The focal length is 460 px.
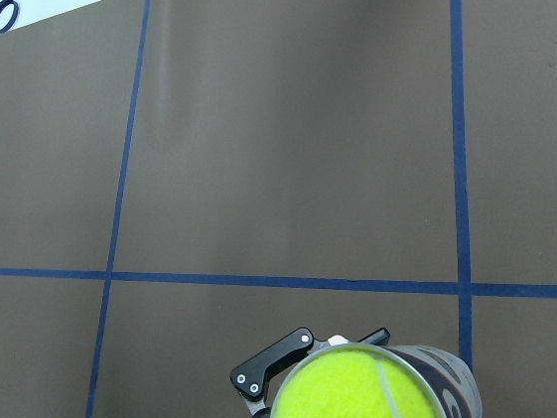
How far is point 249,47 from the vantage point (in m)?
0.531

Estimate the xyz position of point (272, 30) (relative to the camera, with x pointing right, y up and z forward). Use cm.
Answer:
(-0.7, 20.3, 52.1)

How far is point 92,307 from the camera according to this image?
556 mm

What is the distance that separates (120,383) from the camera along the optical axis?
1.676 ft

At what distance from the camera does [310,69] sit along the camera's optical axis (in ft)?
1.596

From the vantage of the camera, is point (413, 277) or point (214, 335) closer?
point (413, 277)

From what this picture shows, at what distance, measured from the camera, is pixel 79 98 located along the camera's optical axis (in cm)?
65.5

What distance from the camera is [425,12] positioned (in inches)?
17.32

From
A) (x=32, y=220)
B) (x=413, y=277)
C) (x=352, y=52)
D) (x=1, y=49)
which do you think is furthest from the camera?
(x=1, y=49)

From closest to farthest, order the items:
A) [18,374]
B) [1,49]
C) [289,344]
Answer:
[289,344]
[18,374]
[1,49]

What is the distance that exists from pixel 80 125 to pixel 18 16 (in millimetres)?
518

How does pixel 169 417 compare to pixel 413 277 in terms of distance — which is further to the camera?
pixel 169 417

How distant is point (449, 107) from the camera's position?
409 millimetres

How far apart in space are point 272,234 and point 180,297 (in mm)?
128

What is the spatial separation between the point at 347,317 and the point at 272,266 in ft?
0.298

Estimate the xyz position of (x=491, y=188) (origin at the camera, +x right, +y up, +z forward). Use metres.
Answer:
(0.178, 0.017, 0.378)

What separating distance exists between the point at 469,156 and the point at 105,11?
55.5cm

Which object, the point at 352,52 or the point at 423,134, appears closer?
the point at 423,134

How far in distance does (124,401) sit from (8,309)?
244mm

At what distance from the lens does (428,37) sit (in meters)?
0.433

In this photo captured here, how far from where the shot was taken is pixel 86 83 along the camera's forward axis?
0.655 meters

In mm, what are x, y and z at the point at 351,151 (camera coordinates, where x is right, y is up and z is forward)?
(71, 56, 443)

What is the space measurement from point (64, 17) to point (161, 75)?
257 mm
